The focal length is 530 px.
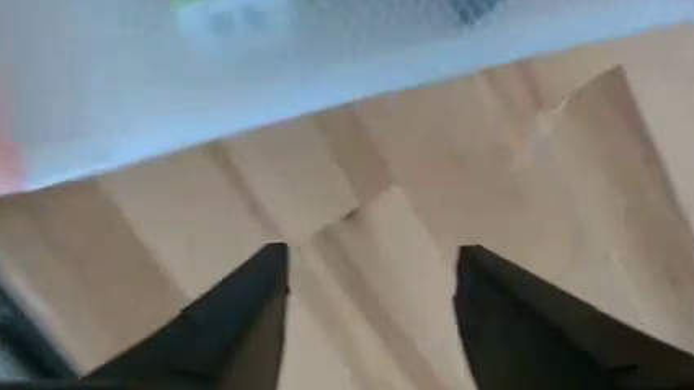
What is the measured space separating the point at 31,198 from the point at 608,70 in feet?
0.667

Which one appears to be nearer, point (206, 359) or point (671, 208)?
point (206, 359)

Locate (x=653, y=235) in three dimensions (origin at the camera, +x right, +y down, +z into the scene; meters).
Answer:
(0.117, 0.015, 0.208)

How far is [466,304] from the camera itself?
0.324 feet

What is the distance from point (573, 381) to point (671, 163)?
0.543 feet

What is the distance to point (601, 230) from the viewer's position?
0.205 meters

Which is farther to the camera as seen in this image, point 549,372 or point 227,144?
point 227,144

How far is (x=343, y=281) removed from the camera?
19.9 cm

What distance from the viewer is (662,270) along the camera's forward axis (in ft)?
0.700

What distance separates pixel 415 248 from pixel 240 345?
137 mm

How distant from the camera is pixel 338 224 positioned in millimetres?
192

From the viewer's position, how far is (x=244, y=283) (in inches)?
3.36

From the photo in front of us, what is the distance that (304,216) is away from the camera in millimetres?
190

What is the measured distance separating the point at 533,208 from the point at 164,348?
16.2 centimetres

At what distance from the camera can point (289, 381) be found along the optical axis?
0.688ft

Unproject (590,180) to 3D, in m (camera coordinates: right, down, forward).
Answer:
(0.089, -0.006, 0.198)

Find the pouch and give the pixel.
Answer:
(293, 13)
